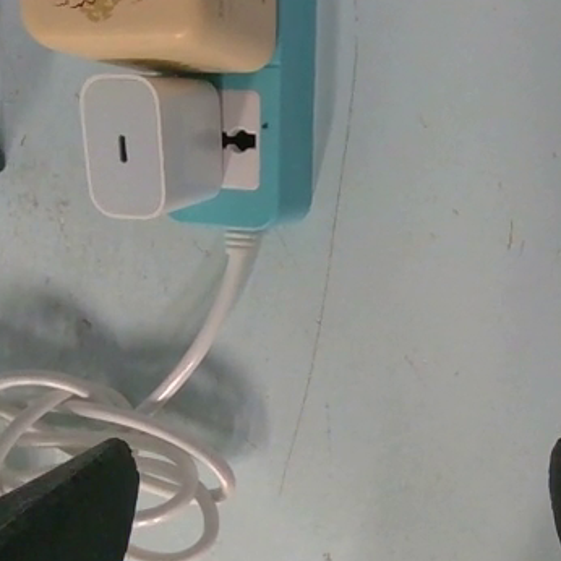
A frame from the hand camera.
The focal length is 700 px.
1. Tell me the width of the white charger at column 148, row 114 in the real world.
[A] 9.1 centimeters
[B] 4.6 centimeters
B
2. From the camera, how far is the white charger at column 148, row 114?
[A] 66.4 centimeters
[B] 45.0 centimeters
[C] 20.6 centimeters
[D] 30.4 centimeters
C
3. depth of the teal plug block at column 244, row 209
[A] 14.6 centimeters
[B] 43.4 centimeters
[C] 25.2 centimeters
C
